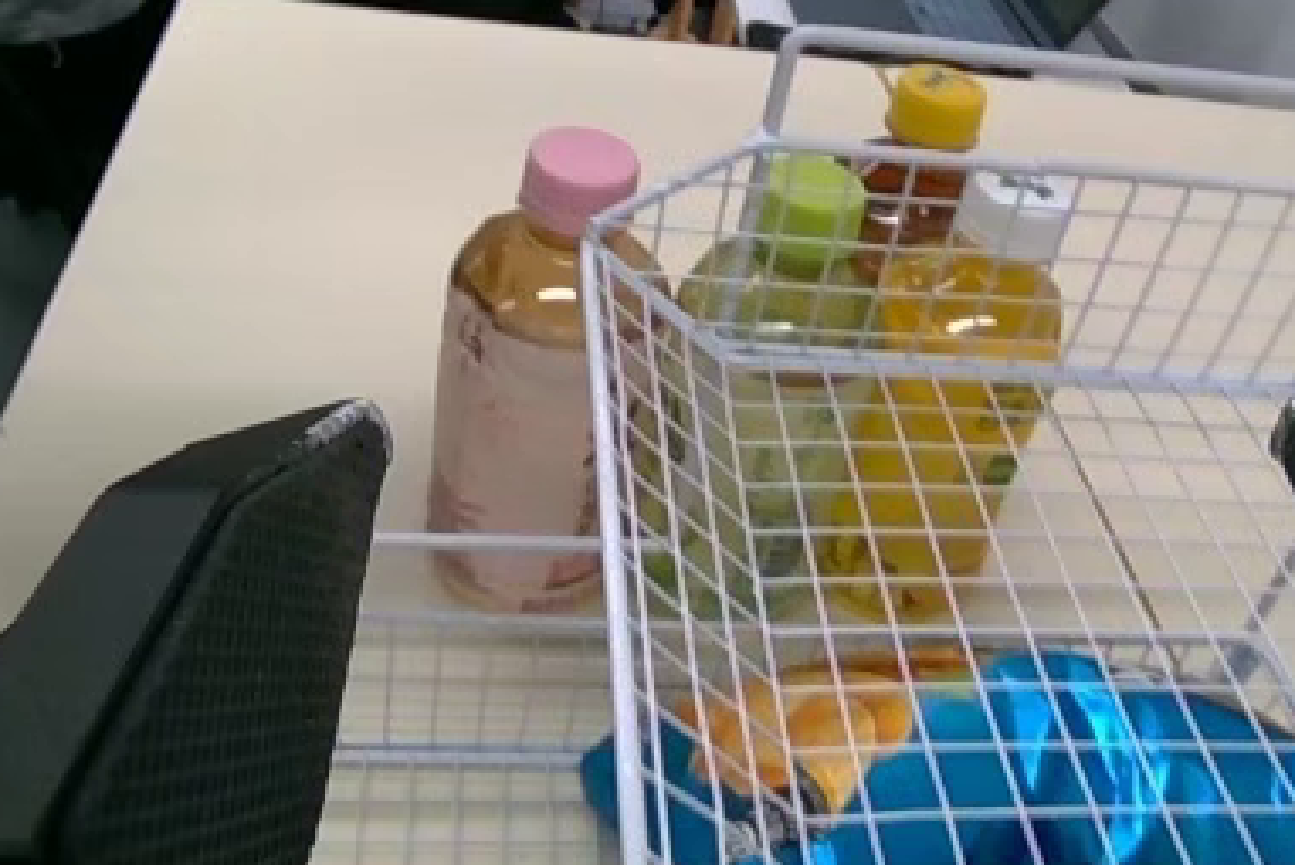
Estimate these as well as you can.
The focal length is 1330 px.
Q: Let's figure out how wide the white cap located at (1018, 218) is. I need it in centimetres.
A: about 3.0 centimetres
Q: Could you work out the distance between the white cap located at (1018, 218) and the green cap located at (815, 195)? I need it in centimetres.
A: about 5.7 centimetres
